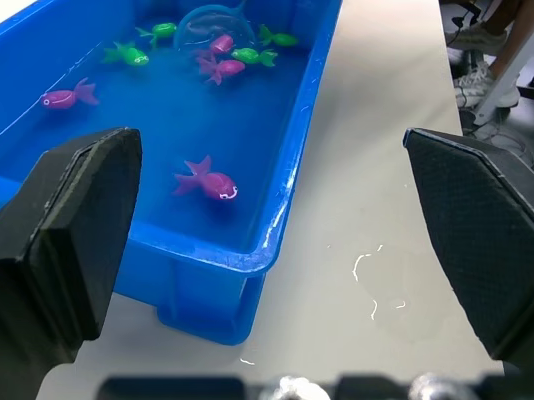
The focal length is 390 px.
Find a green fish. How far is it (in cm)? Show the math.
Position in the image: (281, 39)
Opposite edges: (259, 33), (292, 45)
Size in the image = √((292 - 259)² + (45 - 33)²) = 35 px
Real size ≈ 3.4 cm
Distance from the camera = focal length × real size / size in the image = 390 × 3.4 / 35 = 37.9 cm
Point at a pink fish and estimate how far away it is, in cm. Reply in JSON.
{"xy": [219, 187], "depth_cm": 23.5}
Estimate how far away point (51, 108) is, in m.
0.27
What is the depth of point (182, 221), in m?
0.23
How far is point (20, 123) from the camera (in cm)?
25.9
